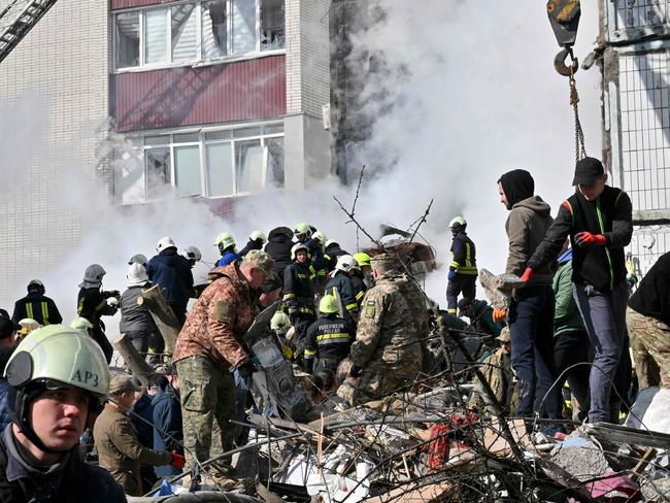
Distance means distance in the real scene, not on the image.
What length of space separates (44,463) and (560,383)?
5414 mm

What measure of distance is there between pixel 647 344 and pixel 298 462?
230cm

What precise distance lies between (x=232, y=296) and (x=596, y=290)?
2391mm

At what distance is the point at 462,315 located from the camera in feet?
48.5

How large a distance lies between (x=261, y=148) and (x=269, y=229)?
2784 mm

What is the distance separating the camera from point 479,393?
740cm

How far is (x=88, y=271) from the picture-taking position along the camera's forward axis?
15.1 metres

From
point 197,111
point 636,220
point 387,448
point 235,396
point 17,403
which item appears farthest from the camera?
point 197,111

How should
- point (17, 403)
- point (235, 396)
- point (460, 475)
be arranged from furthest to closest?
point (235, 396)
point (460, 475)
point (17, 403)

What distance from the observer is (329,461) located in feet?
23.7

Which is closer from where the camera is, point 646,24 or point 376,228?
point 646,24

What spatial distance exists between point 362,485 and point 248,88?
19.5 metres

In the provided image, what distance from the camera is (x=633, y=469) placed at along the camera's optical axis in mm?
6449

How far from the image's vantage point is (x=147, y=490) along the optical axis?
8.38 meters

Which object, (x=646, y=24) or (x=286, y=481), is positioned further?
(x=646, y=24)

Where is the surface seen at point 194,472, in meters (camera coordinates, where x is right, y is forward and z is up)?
(-0.76, 6.49, -1.19)

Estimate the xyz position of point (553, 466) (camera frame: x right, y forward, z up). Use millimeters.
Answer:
(1128, 6215, -1112)

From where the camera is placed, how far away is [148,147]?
2619 cm

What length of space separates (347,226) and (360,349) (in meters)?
13.3

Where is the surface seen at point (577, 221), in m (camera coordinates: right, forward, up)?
(1.59, 7.89, 0.20)

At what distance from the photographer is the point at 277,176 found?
81.3ft

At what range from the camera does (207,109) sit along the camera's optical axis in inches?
1010

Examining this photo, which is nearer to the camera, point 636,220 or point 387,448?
point 387,448
